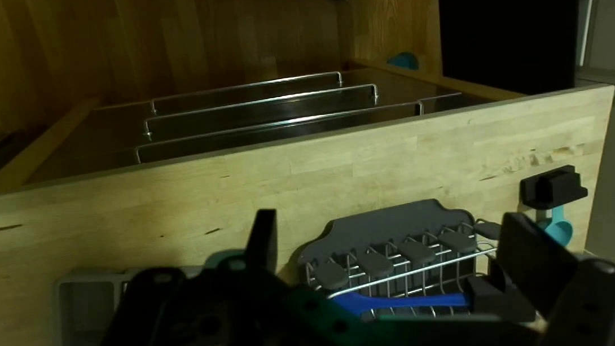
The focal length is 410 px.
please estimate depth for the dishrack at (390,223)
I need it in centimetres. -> Roughly 63.6 centimetres.
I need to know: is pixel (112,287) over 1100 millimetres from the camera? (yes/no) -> No.
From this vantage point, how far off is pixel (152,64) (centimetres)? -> Roughly 132.5 centimetres.
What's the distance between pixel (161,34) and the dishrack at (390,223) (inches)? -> Roughly 40.4 inches.
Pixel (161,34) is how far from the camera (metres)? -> Roughly 1.304 metres.
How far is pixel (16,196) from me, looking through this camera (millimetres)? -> Roughly 491 millimetres.
